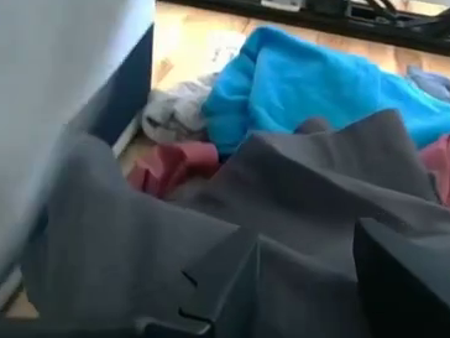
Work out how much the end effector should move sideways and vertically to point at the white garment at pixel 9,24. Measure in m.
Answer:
0.107 m to the left; 0.057 m up
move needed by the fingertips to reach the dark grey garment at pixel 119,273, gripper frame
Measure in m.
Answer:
0.066 m to the left; 0.031 m down; 0.030 m forward
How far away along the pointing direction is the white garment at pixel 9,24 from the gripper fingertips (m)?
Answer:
0.060 m
